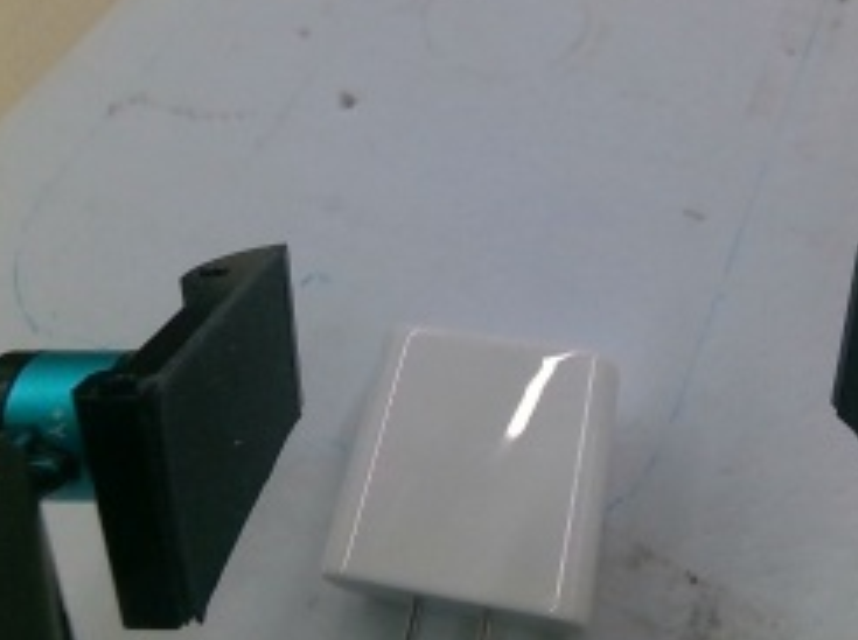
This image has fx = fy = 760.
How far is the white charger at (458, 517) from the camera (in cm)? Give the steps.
Physical span ≈ 4.6 cm
Opposite edges: (340, 500), (596, 538)
Apparent span = √((596 − 340)² + (538 − 500)²) = 259 px
Distance = focal length × physical span ÷ apparent span = 760 × 4.6 ÷ 259 = 13.5 cm
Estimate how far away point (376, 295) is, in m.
0.185
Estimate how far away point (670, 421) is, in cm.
16.6
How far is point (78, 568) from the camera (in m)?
0.155
